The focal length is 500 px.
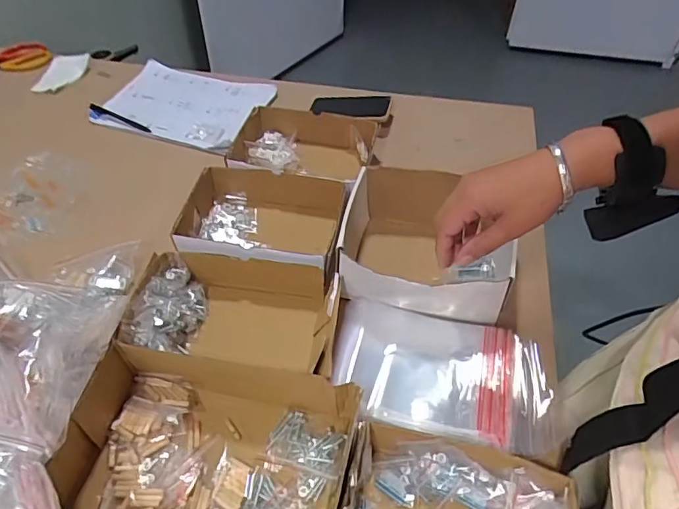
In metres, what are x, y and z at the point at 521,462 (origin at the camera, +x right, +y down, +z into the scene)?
(0.175, 0.201, 0.483)

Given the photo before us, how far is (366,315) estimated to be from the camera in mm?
651

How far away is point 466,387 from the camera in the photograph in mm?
595

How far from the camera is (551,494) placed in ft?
1.579

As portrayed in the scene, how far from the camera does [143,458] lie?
52.5 cm

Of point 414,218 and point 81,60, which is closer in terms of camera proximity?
point 414,218

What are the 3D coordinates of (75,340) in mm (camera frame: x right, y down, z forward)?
(-287, 94, 544)

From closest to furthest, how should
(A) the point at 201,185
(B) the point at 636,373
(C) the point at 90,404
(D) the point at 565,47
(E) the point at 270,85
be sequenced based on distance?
1. (B) the point at 636,373
2. (C) the point at 90,404
3. (A) the point at 201,185
4. (E) the point at 270,85
5. (D) the point at 565,47

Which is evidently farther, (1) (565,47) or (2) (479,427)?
(1) (565,47)

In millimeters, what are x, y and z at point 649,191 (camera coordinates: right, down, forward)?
(263, -53, 425)

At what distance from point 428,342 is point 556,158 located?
12.26 inches

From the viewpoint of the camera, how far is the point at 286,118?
0.816 m

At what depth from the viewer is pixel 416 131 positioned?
90.1cm

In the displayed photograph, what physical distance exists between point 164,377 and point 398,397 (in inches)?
10.62

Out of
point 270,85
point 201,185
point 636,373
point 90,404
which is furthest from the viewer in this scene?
point 270,85

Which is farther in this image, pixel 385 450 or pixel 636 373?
pixel 385 450

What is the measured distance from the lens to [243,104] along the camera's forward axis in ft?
3.012

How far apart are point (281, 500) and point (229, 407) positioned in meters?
0.121

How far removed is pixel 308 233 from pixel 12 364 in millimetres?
412

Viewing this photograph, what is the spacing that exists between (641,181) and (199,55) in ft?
5.151

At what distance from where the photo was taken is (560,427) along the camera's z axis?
54.1 centimetres

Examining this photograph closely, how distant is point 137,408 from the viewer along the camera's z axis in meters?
0.546

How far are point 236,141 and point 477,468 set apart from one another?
0.584 metres
